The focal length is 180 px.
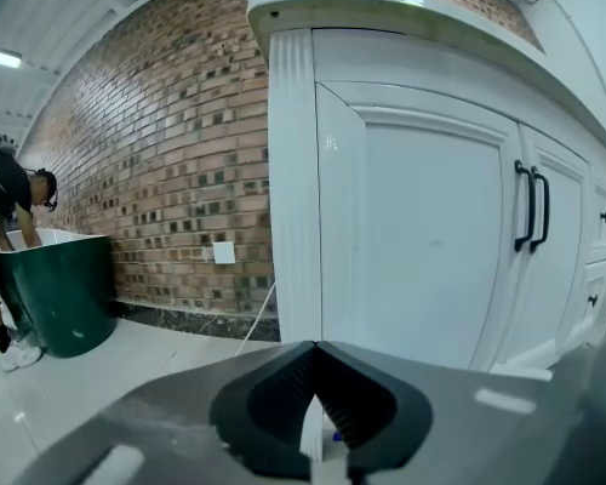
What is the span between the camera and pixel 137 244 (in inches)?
29.74

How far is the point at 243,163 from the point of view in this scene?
0.633 meters

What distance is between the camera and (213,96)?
602 millimetres

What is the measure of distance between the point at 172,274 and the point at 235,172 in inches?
21.86

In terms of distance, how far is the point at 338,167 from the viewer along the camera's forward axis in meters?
0.170

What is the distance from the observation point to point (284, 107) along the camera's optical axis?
16.6 cm

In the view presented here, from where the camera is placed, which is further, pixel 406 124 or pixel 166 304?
pixel 166 304

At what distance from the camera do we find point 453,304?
0.183m

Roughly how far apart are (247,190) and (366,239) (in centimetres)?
57.0

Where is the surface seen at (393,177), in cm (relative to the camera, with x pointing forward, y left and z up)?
(17.1, -9.2, 6.7)

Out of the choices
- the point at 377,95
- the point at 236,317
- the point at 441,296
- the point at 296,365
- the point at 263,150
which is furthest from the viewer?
the point at 236,317

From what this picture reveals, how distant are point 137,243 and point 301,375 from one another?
1082 mm

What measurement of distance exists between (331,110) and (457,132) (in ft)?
0.485

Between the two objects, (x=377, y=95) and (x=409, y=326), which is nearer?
(x=377, y=95)

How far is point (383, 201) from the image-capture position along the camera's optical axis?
0.176 meters

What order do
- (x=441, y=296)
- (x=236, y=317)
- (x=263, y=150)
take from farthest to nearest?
(x=236, y=317)
(x=263, y=150)
(x=441, y=296)

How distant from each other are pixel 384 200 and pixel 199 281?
80.5 centimetres

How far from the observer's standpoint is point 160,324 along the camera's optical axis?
0.796 m

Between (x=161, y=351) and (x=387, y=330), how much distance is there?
3.084 ft

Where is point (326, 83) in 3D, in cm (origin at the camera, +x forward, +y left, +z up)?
(15.8, -2.4, 16.9)

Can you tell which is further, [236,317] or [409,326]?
[236,317]

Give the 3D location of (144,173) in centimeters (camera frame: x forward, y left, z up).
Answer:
(69.1, 75.2, 33.2)

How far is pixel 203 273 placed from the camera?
724mm
